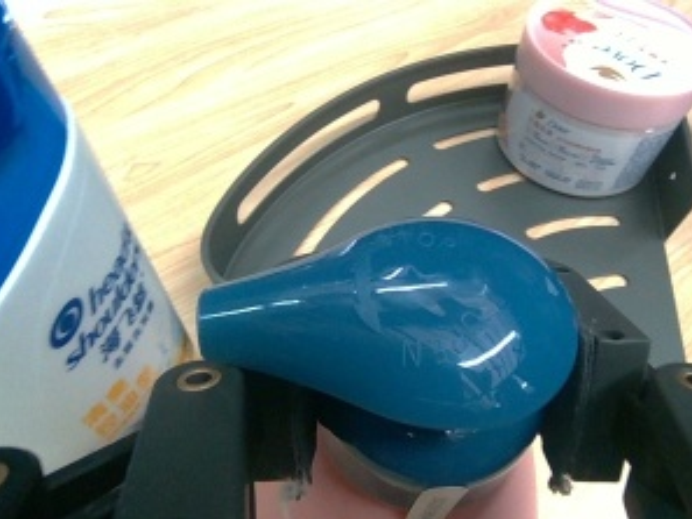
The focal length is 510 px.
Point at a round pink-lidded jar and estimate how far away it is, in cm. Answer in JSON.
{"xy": [613, 68], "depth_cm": 24.1}
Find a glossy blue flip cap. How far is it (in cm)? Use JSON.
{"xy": [418, 322], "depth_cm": 6.9}
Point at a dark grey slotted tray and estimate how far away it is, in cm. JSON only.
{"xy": [429, 175], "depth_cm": 29.2}
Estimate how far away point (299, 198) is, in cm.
27.6
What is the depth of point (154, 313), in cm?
13.0
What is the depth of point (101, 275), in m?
0.104
